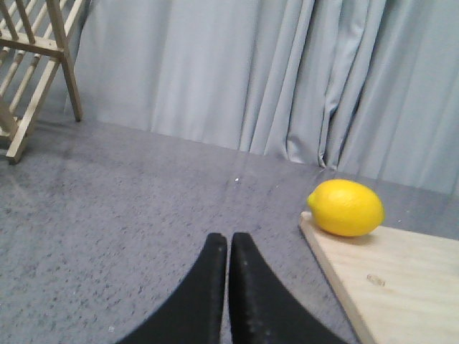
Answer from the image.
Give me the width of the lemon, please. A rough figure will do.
84 millimetres
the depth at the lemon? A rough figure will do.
392 millimetres
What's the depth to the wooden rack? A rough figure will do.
542 millimetres
